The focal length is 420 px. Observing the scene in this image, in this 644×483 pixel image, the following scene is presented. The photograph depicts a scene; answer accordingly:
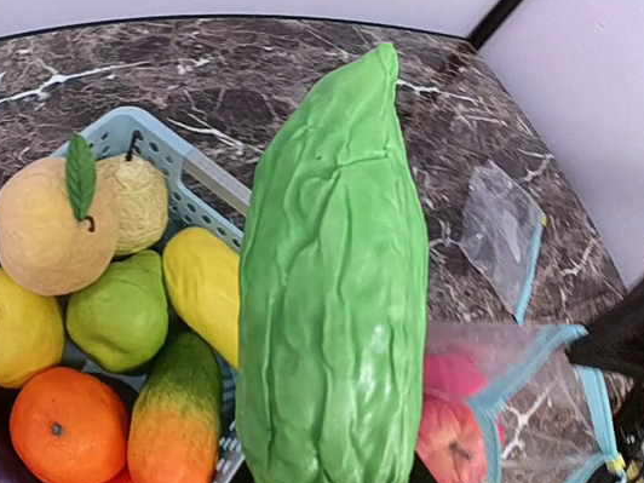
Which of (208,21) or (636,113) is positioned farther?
(636,113)

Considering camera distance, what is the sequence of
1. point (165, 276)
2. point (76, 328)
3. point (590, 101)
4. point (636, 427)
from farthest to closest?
point (590, 101) → point (636, 427) → point (165, 276) → point (76, 328)

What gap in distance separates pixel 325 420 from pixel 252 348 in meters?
0.02

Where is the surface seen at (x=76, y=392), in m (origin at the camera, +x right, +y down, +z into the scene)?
(-0.135, 0.082, 0.190)

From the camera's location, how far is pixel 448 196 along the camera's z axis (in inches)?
19.19

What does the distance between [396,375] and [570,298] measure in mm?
556

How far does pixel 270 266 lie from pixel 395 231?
2.5 cm

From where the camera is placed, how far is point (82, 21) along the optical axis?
406 mm

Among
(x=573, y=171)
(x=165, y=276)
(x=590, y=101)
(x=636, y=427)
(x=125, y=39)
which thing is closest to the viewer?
(x=165, y=276)

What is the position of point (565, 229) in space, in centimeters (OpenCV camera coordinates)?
(39.0, -2.1, 58.7)

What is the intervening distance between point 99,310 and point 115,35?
1.138ft

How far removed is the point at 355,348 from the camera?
72 millimetres

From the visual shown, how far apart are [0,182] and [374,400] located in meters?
0.36

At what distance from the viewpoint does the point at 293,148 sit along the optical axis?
0.09m

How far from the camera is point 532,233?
52.2cm

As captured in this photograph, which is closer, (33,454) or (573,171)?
(33,454)

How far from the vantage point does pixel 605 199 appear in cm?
67.2

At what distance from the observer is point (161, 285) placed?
0.26 metres

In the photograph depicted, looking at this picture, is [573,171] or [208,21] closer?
[208,21]

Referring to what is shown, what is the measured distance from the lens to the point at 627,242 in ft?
2.13

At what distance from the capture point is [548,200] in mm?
600

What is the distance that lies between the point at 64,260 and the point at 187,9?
17.21 inches

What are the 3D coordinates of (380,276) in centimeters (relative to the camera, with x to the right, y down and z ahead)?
(1.1, 0.7, 7.7)
